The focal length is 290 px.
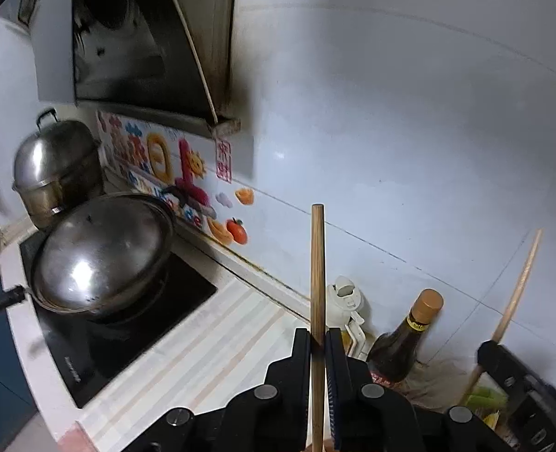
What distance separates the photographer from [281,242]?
0.494 meters

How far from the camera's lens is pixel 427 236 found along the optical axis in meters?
0.310

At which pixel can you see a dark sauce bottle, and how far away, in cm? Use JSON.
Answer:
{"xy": [405, 341], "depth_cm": 32.8}

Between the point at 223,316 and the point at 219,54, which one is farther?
the point at 223,316

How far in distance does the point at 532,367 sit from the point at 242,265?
1.909 ft

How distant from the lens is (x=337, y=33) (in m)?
0.263

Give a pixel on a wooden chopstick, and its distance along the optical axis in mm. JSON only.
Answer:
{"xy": [318, 271], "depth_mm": 121}

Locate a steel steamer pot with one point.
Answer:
(53, 169)

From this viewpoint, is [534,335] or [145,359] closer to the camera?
[534,335]

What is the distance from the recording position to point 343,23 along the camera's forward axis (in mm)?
252

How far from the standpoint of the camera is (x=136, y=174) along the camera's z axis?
785 millimetres

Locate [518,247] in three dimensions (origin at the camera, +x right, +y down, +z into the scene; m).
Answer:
(0.265, 0.015, 0.230)

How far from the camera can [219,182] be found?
529mm

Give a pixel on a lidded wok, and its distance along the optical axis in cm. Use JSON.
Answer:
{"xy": [100, 257], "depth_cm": 42.9}

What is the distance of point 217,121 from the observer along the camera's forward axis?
35.4cm

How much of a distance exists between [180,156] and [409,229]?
481mm

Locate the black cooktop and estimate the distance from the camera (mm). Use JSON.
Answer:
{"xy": [81, 355], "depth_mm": 424}

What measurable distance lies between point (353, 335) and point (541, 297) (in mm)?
266

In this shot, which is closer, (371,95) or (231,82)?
(371,95)

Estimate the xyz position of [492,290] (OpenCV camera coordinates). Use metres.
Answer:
(0.266, 0.074, 0.272)

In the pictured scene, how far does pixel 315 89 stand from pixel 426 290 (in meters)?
0.280

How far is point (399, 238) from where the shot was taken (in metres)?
0.338

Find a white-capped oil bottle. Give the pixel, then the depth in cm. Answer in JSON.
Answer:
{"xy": [350, 303], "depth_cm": 36.7}
